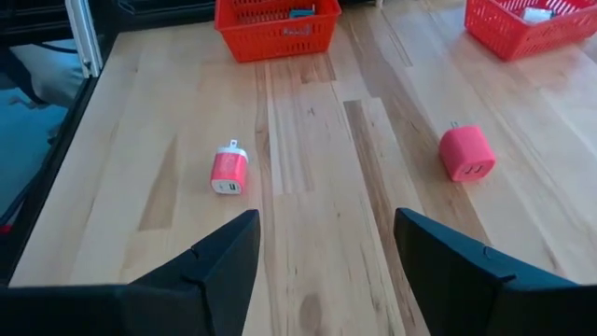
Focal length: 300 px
Q1. If I'm looking through this camera, how far away is the red charger seen at <229, 171>? Answer in cm.
A1. 27.2

Q2. Guess the length of the red charger seen at <229, 171>. Answer in cm.
A2. 5.2

Q3. I'd like to know the width of the red charger seen at <229, 171>. Answer in cm.
A3. 2.8

Q4. How far is the red charger seen at <229, 171> away from the pink charger block seen at <467, 155>? Answer in cm.
A4. 21.0

